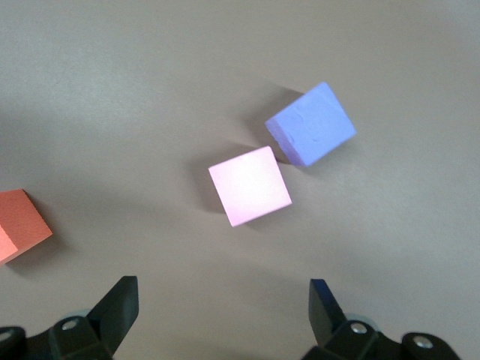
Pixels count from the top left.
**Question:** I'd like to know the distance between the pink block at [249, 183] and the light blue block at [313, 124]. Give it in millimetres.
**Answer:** That's roughly 83 mm.

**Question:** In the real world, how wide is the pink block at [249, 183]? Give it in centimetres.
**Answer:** 6.0 cm wide.

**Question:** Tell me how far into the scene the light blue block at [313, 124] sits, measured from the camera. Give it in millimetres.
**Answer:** Looks like 274 mm.

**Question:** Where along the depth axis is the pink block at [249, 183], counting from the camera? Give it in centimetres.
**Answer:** Maybe 27.0 cm.

